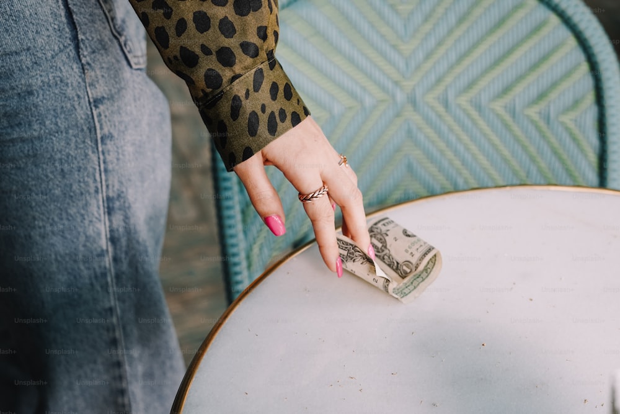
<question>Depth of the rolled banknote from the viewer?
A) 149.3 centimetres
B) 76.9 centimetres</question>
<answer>B</answer>
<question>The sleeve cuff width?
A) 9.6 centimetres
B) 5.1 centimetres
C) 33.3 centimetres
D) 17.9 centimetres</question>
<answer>A</answer>
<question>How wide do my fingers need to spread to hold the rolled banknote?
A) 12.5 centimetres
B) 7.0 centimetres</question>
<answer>B</answer>
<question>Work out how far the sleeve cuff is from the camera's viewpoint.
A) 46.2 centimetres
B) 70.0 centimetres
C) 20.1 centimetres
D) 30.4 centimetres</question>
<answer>B</answer>
